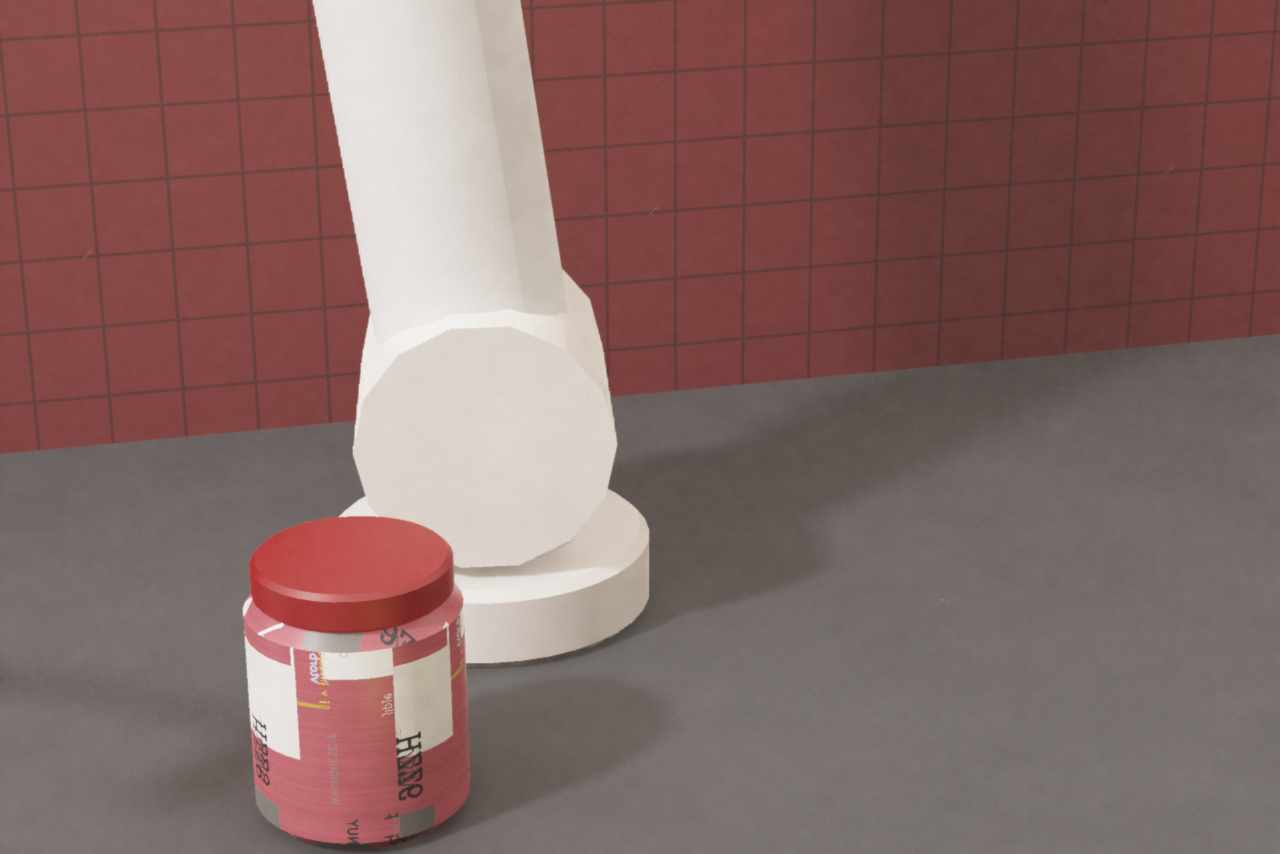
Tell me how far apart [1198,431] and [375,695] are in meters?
0.560

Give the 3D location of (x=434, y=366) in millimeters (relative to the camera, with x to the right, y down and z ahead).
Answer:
(-82, -24, 1061)

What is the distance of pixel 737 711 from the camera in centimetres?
106.4

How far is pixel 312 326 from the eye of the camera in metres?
1.340

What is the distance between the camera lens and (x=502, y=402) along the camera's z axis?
1.068m

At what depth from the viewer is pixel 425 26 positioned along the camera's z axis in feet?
3.372

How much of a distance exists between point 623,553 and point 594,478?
52mm

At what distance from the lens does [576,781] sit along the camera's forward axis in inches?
39.82

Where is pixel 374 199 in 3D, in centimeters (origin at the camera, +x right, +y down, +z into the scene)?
(-10.6, -9.1, 106.3)

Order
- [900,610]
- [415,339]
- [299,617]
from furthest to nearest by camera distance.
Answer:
[900,610]
[415,339]
[299,617]

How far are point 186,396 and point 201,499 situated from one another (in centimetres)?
8.7

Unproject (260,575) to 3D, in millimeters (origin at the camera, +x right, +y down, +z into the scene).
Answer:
(-134, 53, 944)

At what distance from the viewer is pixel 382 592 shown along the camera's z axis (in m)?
0.930

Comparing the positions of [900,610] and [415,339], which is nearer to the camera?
[415,339]

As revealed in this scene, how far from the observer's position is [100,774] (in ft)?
3.342

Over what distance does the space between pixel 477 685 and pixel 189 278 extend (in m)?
0.330

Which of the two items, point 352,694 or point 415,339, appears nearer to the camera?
point 352,694

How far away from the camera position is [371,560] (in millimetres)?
954

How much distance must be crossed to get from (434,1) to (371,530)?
0.682ft

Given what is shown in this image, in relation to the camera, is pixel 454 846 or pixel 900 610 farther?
pixel 900 610

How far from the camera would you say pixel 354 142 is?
41.75 inches

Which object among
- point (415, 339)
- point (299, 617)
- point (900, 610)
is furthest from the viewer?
point (900, 610)

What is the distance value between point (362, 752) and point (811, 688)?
21.7cm
